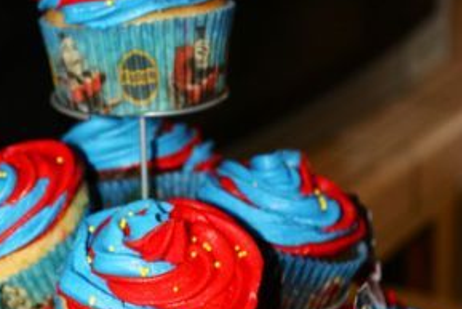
What is the Euclidean distance between the cupcake liner at [139, 63] and the red frosting swirl at [176, 292]? Answer in inches. about 3.8 inches
Determine the length of the cupcake liner at [139, 63]. Answer in inches. about 2.5 inches
Give me the range from the camera to the cupcake liner at [139, 63]. Answer in inches. about 28.2 inches
Tell me how far into the scene the red frosting swirl at [176, 292] sits, measured from the camera. Answer in inches. about 26.2 inches
